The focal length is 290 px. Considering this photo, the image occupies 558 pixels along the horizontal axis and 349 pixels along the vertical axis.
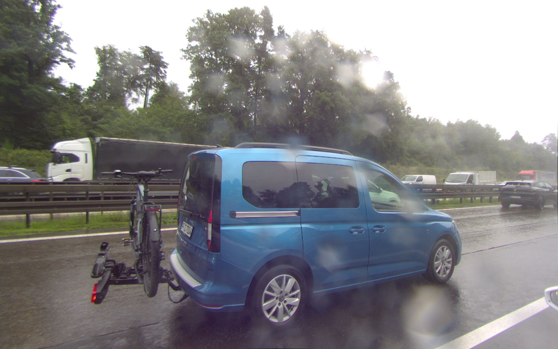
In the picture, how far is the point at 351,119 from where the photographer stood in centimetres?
5755

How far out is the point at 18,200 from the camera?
7301 mm

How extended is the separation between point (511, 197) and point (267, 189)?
18787 millimetres

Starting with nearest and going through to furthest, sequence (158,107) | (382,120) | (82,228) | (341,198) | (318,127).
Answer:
(341,198), (82,228), (158,107), (318,127), (382,120)

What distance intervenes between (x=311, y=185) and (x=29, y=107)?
43.2 metres

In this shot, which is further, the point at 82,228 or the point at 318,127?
the point at 318,127

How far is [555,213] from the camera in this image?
464 inches

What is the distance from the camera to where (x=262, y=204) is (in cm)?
276

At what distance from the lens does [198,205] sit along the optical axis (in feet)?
8.09

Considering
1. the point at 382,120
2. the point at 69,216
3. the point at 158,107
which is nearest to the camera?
the point at 69,216

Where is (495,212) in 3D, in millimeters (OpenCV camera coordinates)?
(12689, 2013, 16898)

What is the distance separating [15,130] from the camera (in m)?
33.9

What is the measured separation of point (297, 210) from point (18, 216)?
9252mm

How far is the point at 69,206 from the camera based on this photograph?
785 cm

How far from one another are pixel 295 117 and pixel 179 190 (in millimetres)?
46426

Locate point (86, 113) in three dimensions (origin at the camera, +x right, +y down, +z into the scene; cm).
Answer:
(-3861, -1198, 5679)

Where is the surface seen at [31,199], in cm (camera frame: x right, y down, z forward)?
(-649, 58, 743)

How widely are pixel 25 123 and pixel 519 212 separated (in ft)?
165

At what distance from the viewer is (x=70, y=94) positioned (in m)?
34.4

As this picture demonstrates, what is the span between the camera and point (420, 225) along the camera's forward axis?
3958mm

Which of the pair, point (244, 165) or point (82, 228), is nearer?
point (244, 165)

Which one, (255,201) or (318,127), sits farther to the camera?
(318,127)

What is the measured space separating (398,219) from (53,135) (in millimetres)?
48438
